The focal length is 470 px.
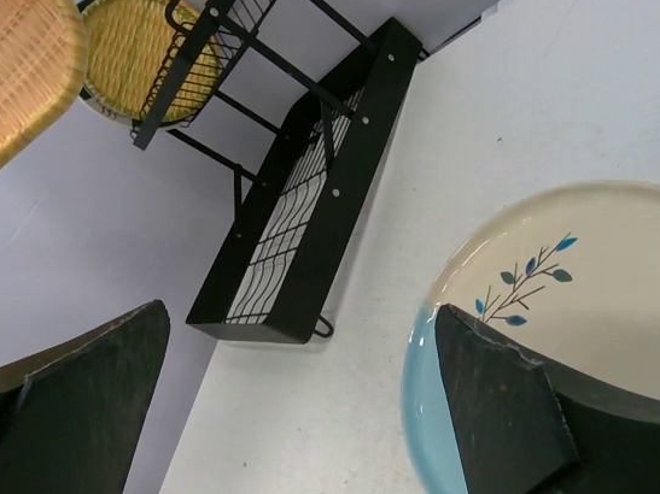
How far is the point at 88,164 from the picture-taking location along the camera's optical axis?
724 millimetres

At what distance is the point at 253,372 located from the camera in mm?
583

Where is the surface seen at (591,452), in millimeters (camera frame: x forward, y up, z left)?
(65, -29, -37)

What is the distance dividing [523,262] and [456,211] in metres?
0.10

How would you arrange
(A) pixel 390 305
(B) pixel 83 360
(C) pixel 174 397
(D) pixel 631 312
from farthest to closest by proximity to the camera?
(C) pixel 174 397 > (A) pixel 390 305 > (D) pixel 631 312 > (B) pixel 83 360

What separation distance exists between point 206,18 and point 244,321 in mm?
362

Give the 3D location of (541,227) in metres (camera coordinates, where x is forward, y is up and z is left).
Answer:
(0.297, 0.012, -0.132)

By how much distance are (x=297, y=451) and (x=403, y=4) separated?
1.648 feet

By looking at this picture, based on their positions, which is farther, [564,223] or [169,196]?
[169,196]

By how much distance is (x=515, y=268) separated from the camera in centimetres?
30.0

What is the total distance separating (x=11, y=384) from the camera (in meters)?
0.08

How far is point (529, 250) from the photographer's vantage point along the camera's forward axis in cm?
29.7

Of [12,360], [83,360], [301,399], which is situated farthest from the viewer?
[12,360]

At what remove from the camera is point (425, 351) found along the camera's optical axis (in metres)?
0.33

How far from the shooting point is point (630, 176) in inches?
10.65

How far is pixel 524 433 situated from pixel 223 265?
647mm

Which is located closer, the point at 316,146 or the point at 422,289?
the point at 422,289

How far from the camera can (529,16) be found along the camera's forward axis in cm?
42.4

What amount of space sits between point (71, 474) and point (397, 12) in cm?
59.5

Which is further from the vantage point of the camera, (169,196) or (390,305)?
(169,196)

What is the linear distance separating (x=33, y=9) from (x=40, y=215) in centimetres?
44.7

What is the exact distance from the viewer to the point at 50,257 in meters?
0.69

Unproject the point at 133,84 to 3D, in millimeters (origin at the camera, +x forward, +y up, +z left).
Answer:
(600, 206, 250)
